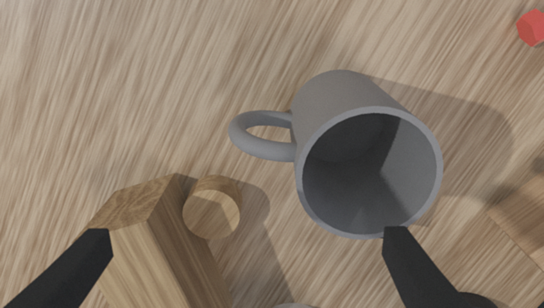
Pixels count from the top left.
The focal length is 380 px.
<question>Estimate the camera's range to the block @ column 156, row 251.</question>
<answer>The distance between the camera and the block @ column 156, row 251 comes out to 22.8 cm.</answer>
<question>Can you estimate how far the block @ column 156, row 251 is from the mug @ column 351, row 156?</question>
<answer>From the mug @ column 351, row 156 to the block @ column 156, row 251 it is 14.5 cm.</answer>
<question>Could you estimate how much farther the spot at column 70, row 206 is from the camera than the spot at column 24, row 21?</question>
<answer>From the viewpoint, the spot at column 70, row 206 is farther than the spot at column 24, row 21 by approximately 5.0 cm.</answer>
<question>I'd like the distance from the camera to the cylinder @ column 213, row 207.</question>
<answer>The distance from the camera to the cylinder @ column 213, row 207 is 26.8 cm.</answer>
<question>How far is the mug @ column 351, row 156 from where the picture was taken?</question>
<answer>The mug @ column 351, row 156 appears at a camera distance of 27.5 cm.</answer>
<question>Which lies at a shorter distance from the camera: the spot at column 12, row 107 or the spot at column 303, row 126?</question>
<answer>Of the spot at column 12, row 107 and the spot at column 303, row 126, nearest the camera position is the spot at column 303, row 126.</answer>
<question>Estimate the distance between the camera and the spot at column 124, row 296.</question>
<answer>Measured from the camera, the spot at column 124, row 296 is 24.1 cm away.</answer>
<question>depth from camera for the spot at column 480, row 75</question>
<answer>Seen from the camera, the spot at column 480, row 75 lies at a depth of 25.7 cm.</answer>
